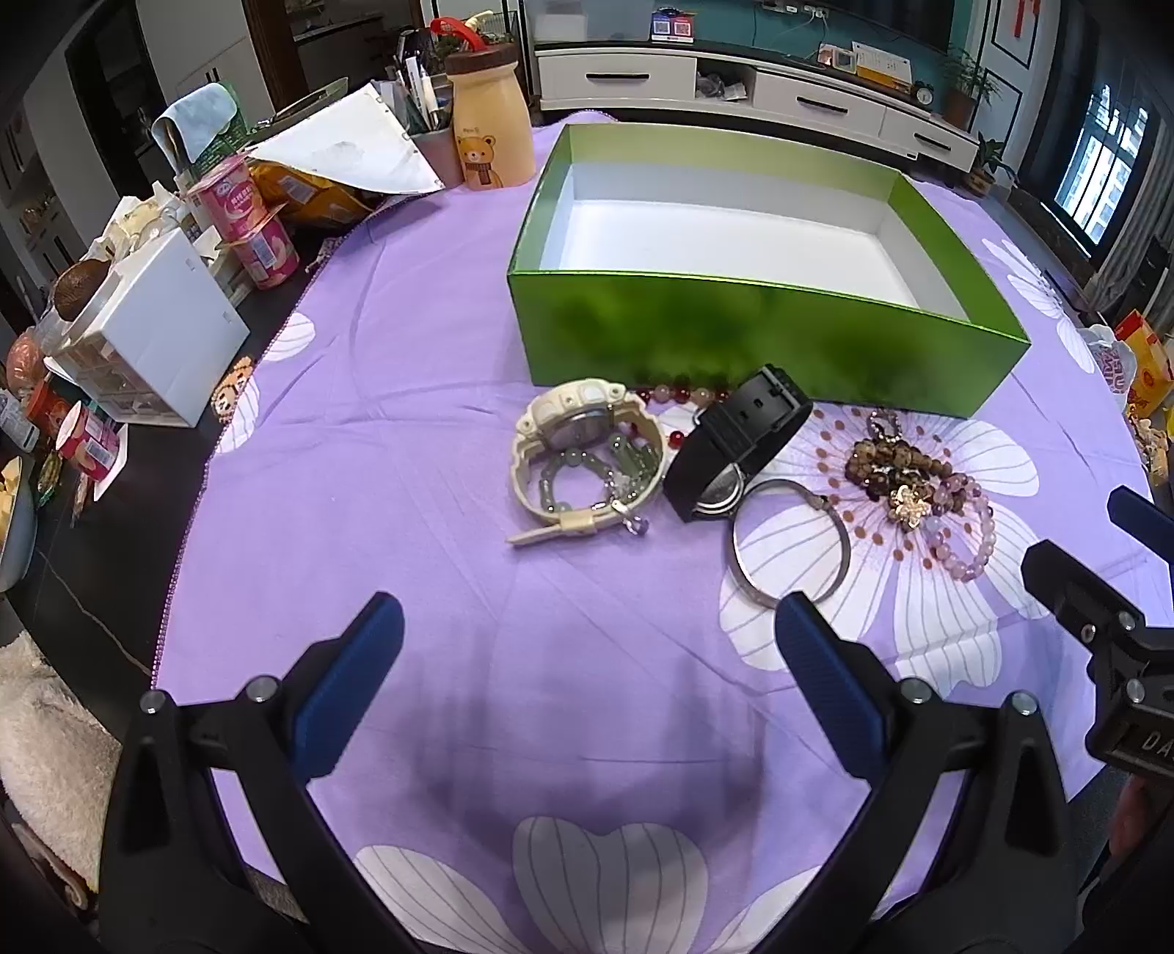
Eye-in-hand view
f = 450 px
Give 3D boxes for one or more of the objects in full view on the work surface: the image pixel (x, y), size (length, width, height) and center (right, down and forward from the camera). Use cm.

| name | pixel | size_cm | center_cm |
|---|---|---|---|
| black wristwatch | [735, 437] | [5.2, 2.2, 6.2] | [5.7, -0.7, 17.0] |
| beige wristwatch | [601, 425] | [6.5, 6.0, 3.9] | [0.1, -0.6, 18.5] |

